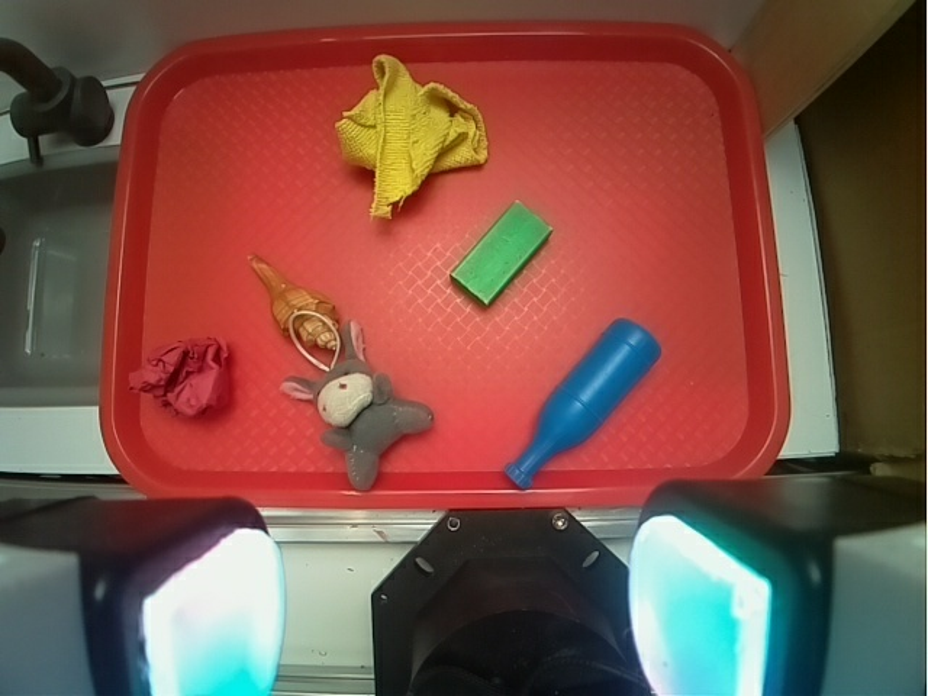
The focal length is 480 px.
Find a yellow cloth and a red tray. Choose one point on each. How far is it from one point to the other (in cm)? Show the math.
Yellow cloth: pixel (408, 131), depth: about 27.6 cm
Red tray: pixel (725, 261), depth: about 29.6 cm
Offset across the image: about 21.2 cm
Depth offset = 29.6 - 27.6 = 2.0 cm
Distance = sqrt(offset across the image^2 + depth offset^2) = sqrt(21.2^2 + 2.0^2) = 21.3 cm
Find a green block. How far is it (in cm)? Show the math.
Position in the image: (503, 254)
Opposite edges: (467, 294), (536, 215)
Apparent span = sqrt((536 - 467)^2 + (294 - 215)^2) = 105 px
True span: about 6.4 cm
Depth = focal length * true span / apparent span = 480 * 6.4 / 105 = 29.3 cm
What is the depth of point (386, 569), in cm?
28.4
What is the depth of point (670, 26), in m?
0.30
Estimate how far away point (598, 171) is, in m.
0.30
